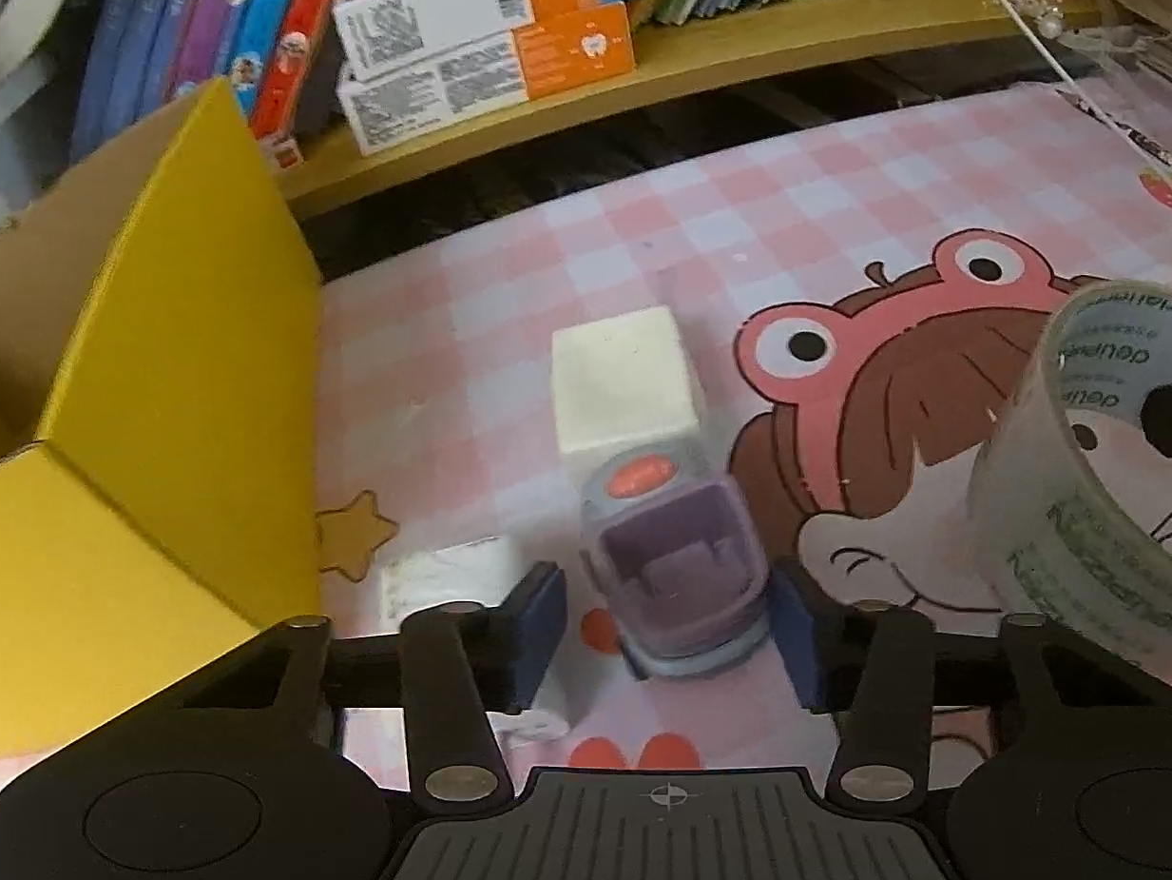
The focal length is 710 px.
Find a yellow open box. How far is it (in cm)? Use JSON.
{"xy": [129, 413], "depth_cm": 12.6}
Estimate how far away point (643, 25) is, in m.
0.372
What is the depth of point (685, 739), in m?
0.164
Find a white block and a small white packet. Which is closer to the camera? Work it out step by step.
White block: at (624, 380), depth ≈ 20.8 cm
Small white packet: at (462, 570), depth ≈ 17.3 cm
Depths: 17.3 < 20.8
Closer to the camera: small white packet
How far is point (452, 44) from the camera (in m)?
0.288
